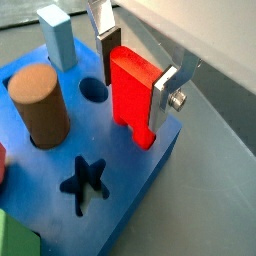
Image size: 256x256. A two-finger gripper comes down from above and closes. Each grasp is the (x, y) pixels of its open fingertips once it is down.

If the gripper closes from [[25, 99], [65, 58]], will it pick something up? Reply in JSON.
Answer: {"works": false, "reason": "finger_hits_object"}

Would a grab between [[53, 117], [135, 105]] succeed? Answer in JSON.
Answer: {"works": false, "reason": "finger_hits_object"}

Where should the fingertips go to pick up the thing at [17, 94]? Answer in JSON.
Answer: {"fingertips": [[10, 130], [74, 97]]}

